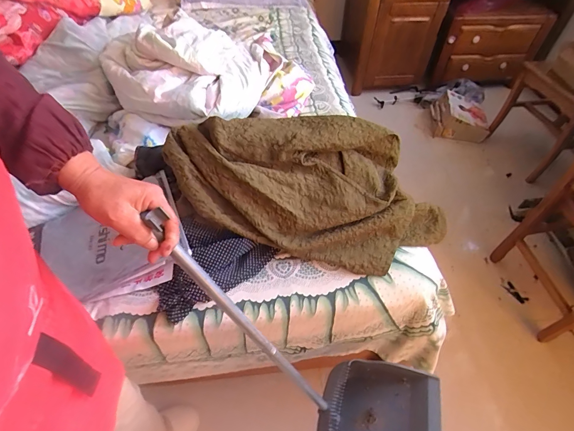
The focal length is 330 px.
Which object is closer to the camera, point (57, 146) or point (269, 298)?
point (57, 146)

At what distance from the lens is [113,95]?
98.4 centimetres

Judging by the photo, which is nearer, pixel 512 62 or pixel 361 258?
pixel 361 258

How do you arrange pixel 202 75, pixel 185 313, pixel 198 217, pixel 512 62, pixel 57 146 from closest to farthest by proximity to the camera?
1. pixel 57 146
2. pixel 185 313
3. pixel 198 217
4. pixel 202 75
5. pixel 512 62

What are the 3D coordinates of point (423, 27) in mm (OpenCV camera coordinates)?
(774, -1063, 1869)

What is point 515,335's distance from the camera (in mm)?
1244

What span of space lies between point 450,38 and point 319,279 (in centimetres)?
201.3

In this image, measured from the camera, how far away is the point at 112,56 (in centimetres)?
95.5

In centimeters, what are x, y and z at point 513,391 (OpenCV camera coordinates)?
(93.7, 72.7, 136.4)

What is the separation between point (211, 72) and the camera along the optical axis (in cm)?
92.9

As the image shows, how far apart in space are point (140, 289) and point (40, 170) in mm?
384

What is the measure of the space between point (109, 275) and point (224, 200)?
0.28 m

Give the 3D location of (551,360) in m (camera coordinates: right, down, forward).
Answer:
(0.976, 0.536, 1.218)

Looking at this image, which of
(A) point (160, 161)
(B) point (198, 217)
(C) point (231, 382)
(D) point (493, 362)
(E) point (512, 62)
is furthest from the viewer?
(E) point (512, 62)

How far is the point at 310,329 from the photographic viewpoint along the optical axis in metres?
0.70

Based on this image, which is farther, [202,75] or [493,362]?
[493,362]

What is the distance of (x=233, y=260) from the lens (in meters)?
0.69

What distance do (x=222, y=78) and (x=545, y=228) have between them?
1.24 m

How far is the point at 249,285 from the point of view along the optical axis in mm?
681

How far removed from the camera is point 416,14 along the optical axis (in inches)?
72.53

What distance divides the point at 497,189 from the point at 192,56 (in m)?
1.47

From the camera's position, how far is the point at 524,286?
1.24 meters

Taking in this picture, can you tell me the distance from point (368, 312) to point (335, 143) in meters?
0.37
